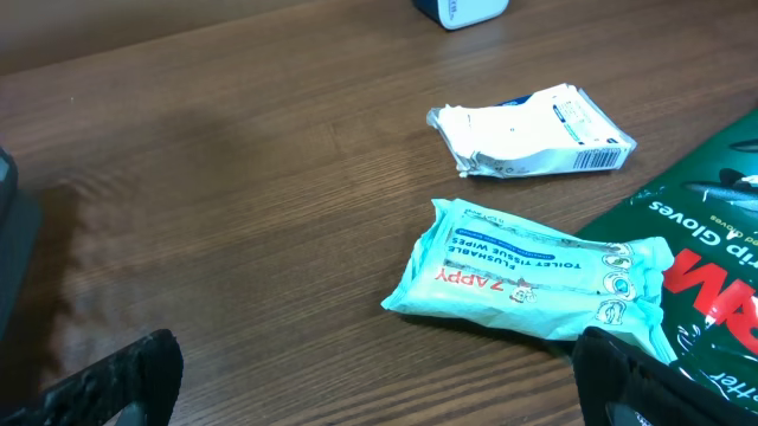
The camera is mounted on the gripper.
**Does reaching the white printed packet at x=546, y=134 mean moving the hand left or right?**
Right

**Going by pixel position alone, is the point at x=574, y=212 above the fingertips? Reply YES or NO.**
YES

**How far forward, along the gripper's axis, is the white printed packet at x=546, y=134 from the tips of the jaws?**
192 mm

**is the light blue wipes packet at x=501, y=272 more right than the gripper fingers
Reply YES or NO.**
YES

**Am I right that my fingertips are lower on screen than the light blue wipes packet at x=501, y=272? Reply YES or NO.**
YES

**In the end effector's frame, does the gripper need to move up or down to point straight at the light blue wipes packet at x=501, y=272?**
Down

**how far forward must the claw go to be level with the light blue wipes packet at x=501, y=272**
80 mm

